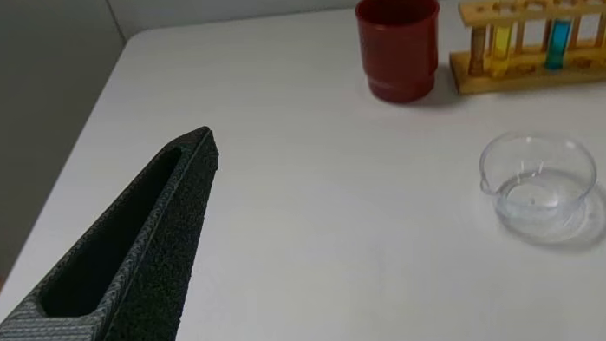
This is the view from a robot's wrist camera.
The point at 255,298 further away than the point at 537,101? No.
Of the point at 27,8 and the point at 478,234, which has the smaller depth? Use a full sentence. Looking at the point at 27,8 and the point at 478,234, the camera sits closer to the point at 478,234.
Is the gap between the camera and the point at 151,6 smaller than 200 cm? Yes.
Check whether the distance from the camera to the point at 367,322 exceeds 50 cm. No.
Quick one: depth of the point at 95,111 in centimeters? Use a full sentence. Along the camera's viewing axis, the point at 95,111 is 63.4 cm out.
